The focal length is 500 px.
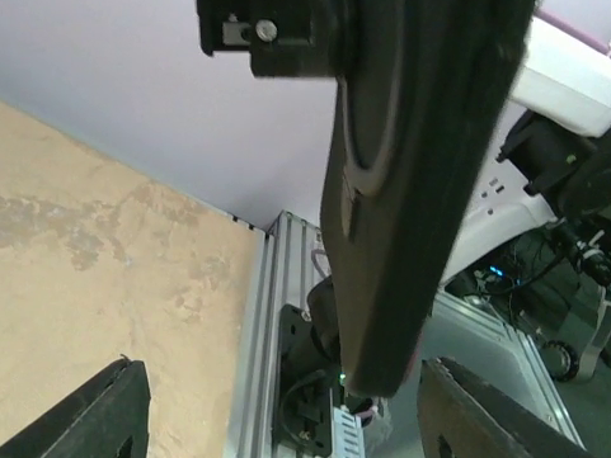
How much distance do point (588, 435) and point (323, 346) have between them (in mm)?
2329

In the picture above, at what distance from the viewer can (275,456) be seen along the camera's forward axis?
0.51 m

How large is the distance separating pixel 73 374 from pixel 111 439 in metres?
0.42

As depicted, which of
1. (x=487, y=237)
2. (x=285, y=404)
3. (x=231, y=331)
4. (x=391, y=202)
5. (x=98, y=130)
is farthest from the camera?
(x=98, y=130)

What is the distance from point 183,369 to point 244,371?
0.249ft

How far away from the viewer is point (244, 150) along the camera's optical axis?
2.554 feet

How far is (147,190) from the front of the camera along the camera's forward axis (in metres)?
0.69

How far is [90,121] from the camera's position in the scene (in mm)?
739

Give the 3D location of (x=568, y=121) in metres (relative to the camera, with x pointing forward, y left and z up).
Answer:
(0.390, -0.203, 0.083)

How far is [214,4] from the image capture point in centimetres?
18.5

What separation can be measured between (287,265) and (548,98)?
0.46 metres

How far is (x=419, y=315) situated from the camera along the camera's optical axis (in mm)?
102

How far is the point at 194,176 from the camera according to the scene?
801 mm

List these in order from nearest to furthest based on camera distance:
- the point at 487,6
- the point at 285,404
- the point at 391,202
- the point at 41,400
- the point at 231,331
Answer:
the point at 487,6, the point at 391,202, the point at 41,400, the point at 285,404, the point at 231,331

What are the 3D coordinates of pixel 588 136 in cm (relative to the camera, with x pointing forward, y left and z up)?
(40.7, -22.7, 7.5)

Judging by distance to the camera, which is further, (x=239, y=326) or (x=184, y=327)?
(x=239, y=326)

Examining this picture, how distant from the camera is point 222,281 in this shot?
649 millimetres

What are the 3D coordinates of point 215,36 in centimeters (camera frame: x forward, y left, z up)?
(19.4, 3.6, 7.7)

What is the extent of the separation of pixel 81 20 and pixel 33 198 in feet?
0.89

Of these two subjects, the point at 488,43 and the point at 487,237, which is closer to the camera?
the point at 488,43

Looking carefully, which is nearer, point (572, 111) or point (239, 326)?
point (572, 111)

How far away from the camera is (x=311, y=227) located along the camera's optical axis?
87.8 cm

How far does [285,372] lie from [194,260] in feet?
0.61
